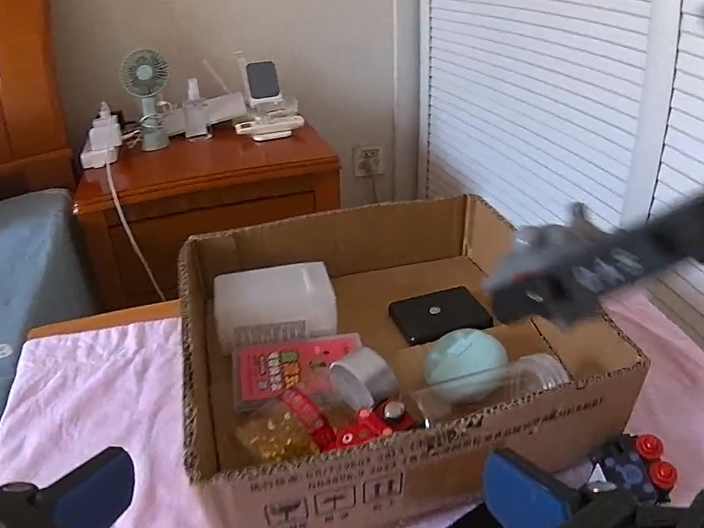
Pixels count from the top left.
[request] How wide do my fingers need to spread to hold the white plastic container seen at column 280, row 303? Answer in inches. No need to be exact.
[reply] ~3 in.
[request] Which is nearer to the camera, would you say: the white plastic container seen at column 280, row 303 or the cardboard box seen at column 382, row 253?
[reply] The white plastic container.
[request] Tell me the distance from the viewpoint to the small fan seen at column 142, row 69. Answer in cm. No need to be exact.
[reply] ~95 cm.
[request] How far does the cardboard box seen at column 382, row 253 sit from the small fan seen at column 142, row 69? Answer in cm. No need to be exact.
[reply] ~76 cm.
